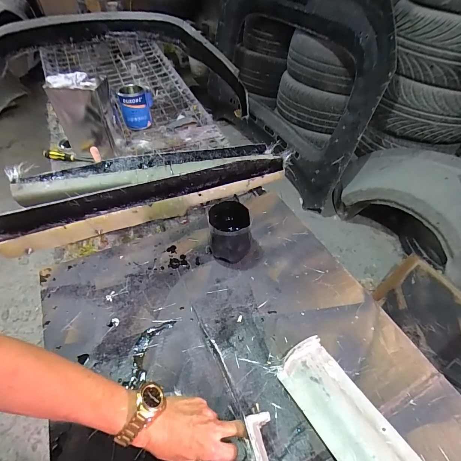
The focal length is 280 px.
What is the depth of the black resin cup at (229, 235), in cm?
67.5
